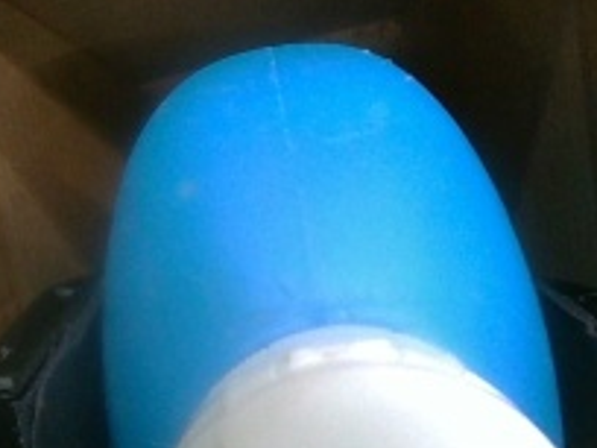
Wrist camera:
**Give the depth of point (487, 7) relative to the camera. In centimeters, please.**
approximately 13.0 centimeters

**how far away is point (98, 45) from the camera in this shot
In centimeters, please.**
approximately 14.8 centimeters

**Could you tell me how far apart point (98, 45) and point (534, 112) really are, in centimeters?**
approximately 9.6 centimeters

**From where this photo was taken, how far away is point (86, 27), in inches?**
approximately 5.3 inches

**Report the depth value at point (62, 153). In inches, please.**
approximately 4.9 inches

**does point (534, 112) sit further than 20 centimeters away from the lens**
no

